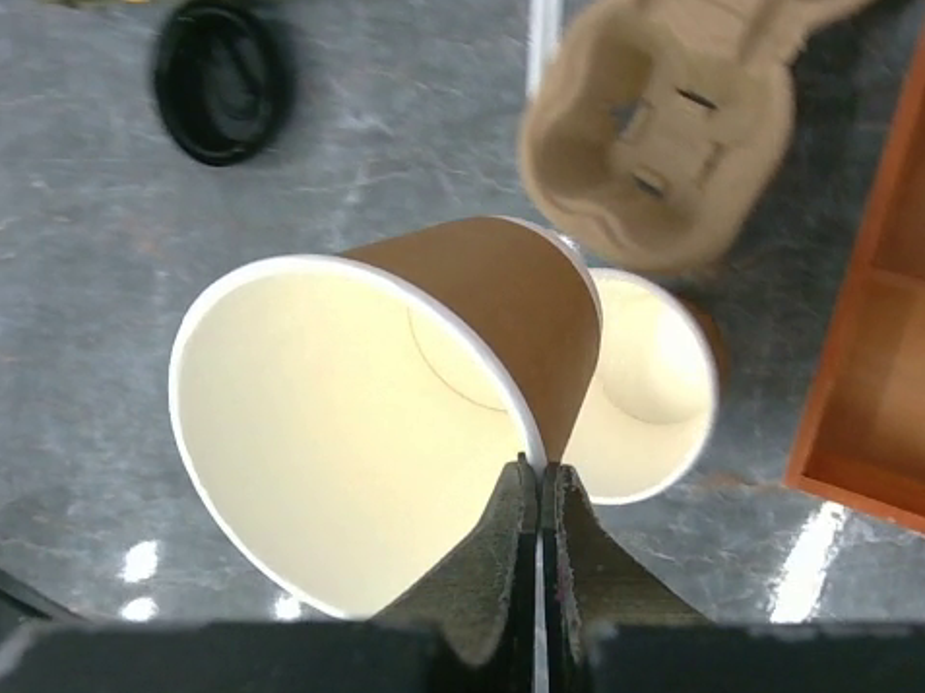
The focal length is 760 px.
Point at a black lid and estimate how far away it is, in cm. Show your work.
Pixel: (222, 76)
Opposite edges: (182, 8), (255, 153)
Size in pixels = sqrt((255 - 182)^2 + (153 - 8)^2) = 162 px
Real size: about 9.1 cm
Distance from the camera = focal length * real size / size in pixels = 760 * 9.1 / 162 = 42.7 cm
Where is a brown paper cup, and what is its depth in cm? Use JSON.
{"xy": [355, 391], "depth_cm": 20.8}
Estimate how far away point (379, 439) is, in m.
0.209
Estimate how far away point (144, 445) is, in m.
0.519
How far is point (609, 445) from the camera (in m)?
0.301
